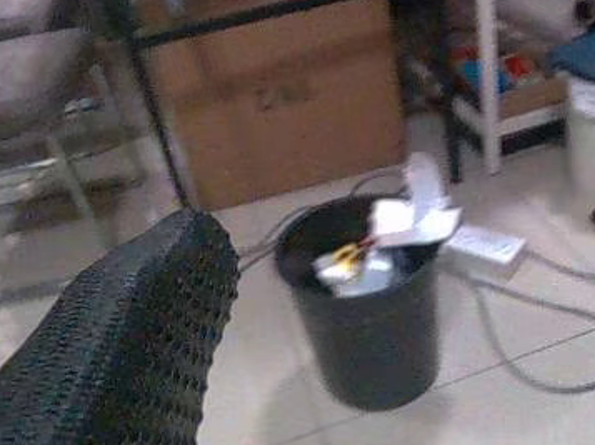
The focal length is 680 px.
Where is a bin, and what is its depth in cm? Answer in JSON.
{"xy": [375, 340], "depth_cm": 94.1}
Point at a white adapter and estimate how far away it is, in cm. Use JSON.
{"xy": [482, 252], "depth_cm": 126.8}
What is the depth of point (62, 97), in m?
1.278
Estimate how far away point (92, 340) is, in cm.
6.6
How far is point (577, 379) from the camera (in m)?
1.043
